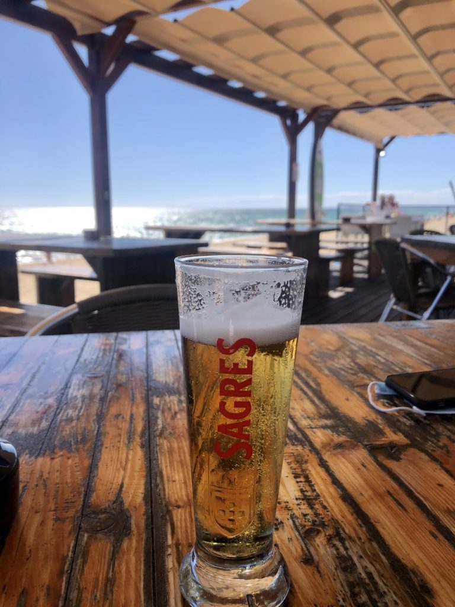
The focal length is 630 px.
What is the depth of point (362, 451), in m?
0.479
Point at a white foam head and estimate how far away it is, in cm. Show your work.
Position in the image: (239, 303)
Opposite edges: (179, 303), (300, 303)
Span in pixels = 300 - 179 = 121 px
Real span ≈ 7.0 cm
Depth = focal length * real span / span in pixels = 630 * 7.0 / 121 = 36.4 cm
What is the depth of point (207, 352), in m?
0.370
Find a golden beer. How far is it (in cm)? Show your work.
Position in the image: (236, 443)
Opposite edges: (234, 557), (242, 346)
Span in pixels = sqrt((242 - 234)^2 + (557 - 346)^2) = 211 px
Real span ≈ 12.4 cm
Depth = focal length * real span / span in pixels = 630 * 12.4 / 211 = 37.0 cm
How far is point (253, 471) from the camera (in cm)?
37.3
